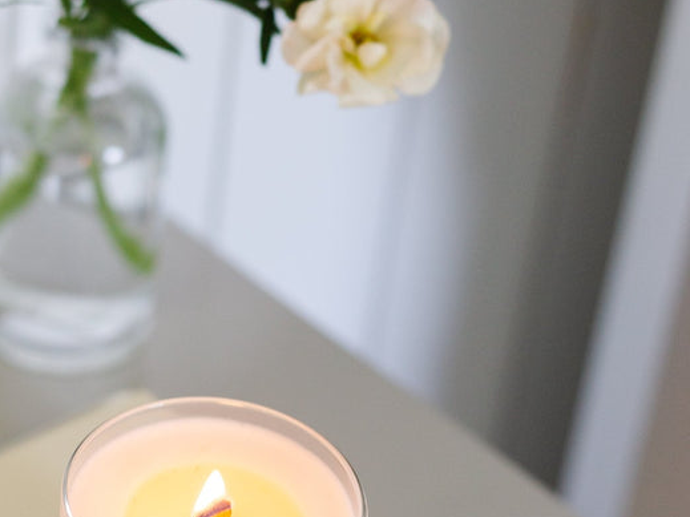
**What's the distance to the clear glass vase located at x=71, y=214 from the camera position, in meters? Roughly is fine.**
Around 0.82 meters.

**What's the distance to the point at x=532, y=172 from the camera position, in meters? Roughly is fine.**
Around 1.09 meters.

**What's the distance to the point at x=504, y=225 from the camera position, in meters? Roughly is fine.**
Around 1.10 meters.

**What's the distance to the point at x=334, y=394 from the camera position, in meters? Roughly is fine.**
Around 0.80 meters.

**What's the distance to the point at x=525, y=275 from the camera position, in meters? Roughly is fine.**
Around 1.13 meters.

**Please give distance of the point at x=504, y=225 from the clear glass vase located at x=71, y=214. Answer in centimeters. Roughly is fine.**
Around 34 centimeters.

